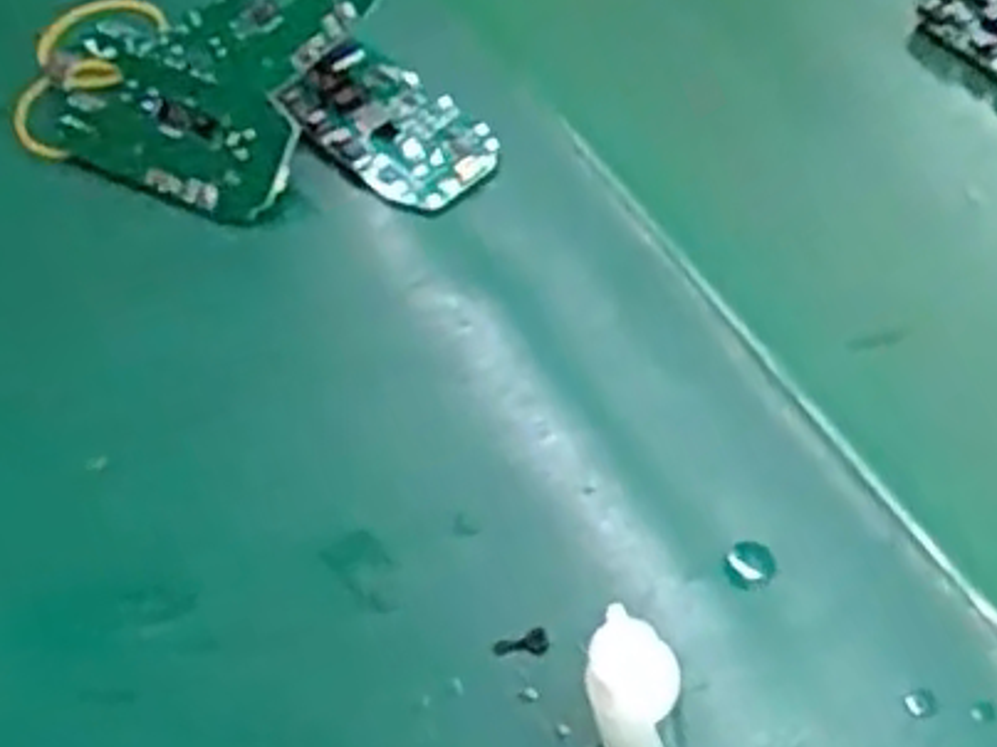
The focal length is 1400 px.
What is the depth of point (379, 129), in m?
0.472
